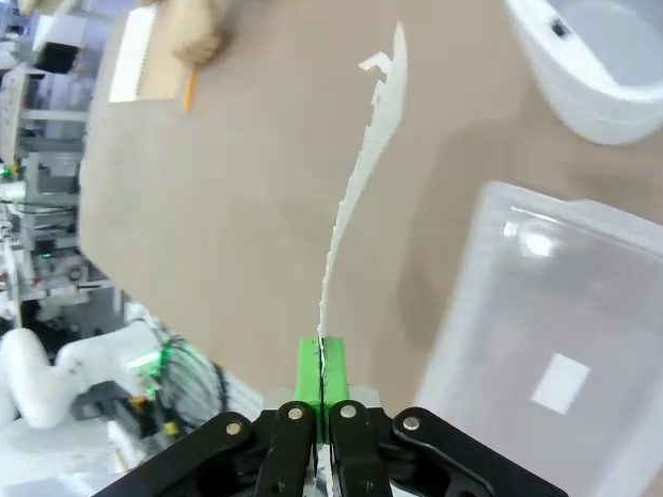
I'm trying to figure out if pixel column 248, row 445 or pixel column 310, row 145 is closer to the camera. Which? Answer: pixel column 248, row 445
I'm trying to figure out if pixel column 35, row 241 or pixel column 527, row 79 is closer to the camera. Which? Answer: pixel column 527, row 79
I'm trying to figure out if pixel column 329, row 161 or pixel column 599, row 196 is closer to the camera. Which? Answer: pixel column 599, row 196
Can you tell how far pixel column 36, row 194 is from the camera? Answer: 182 cm or so.
How distant is pixel column 248, row 445 from pixel column 329, row 161? Answer: That's roughly 34 cm.
